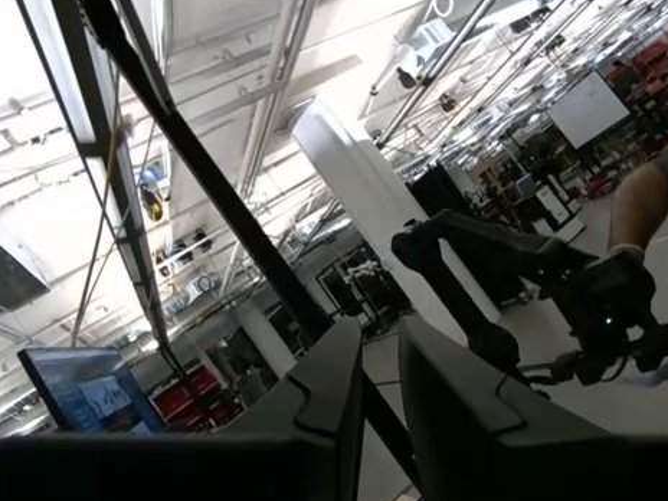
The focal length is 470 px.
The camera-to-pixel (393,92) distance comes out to 16.7 ft.
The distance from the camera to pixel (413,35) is 14.6 ft.
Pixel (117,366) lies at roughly 4.7 ft from the camera.
